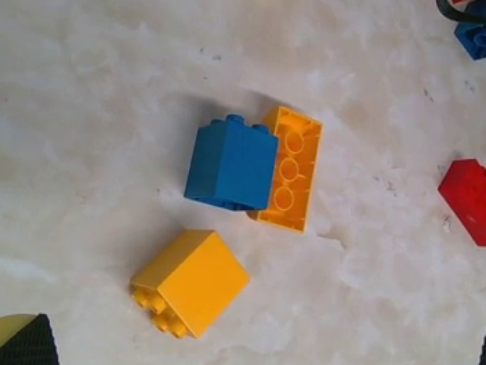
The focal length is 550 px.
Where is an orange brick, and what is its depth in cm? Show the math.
Location: (290, 166)
Edge pixels: (277, 225), (295, 112)
Span in pixels = sqrt((295 - 277)^2 + (225 - 112)^2) = 114 px
True span ≈ 6.3 cm
Distance from the camera = focal length * true span / span in pixels = 550 * 6.3 / 114 = 30.4 cm
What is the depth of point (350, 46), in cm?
36.2
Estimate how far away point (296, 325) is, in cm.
31.2
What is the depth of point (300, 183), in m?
0.299
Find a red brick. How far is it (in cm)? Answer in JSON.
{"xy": [477, 202], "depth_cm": 39.3}
